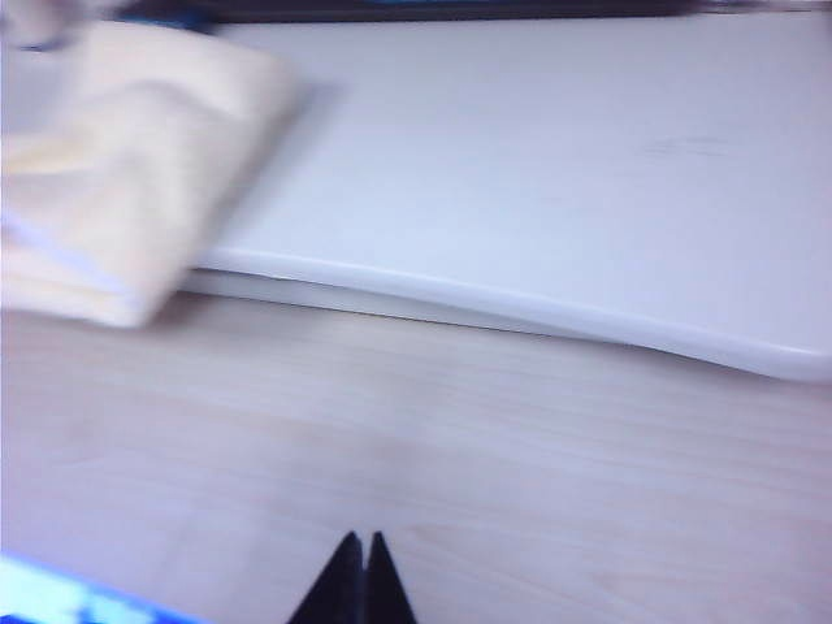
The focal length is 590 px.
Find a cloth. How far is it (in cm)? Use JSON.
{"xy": [117, 194], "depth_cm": 29.8}
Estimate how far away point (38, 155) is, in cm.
32.2
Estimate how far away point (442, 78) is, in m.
0.392
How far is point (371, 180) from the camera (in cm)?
32.9
